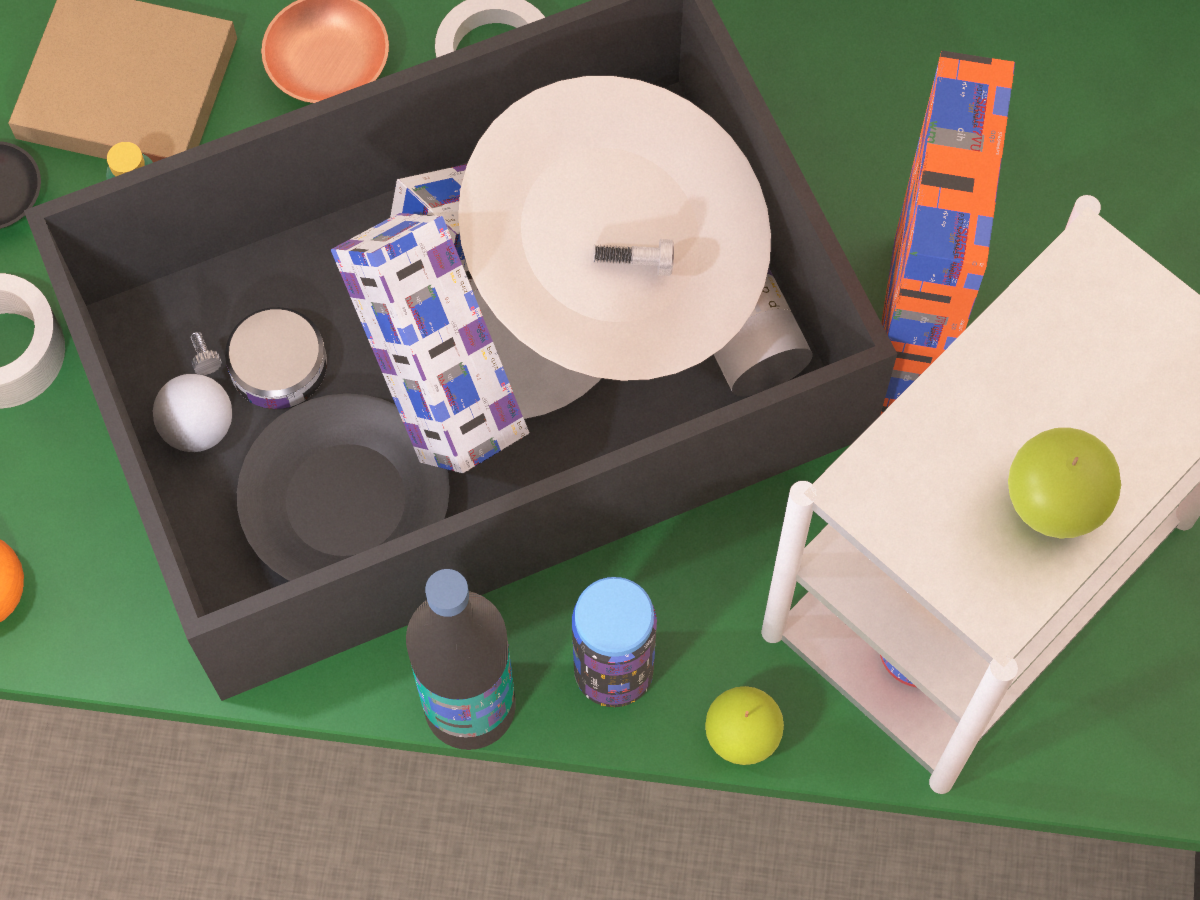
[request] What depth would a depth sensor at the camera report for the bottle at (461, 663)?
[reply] approximately 172 cm
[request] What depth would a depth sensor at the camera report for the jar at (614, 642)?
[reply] approximately 179 cm
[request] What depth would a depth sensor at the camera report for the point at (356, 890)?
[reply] approximately 269 cm
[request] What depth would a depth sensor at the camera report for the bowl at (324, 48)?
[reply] approximately 216 cm
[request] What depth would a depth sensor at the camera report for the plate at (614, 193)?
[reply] approximately 196 cm
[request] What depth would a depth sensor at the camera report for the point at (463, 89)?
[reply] approximately 200 cm
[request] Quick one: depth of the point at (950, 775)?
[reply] approximately 184 cm
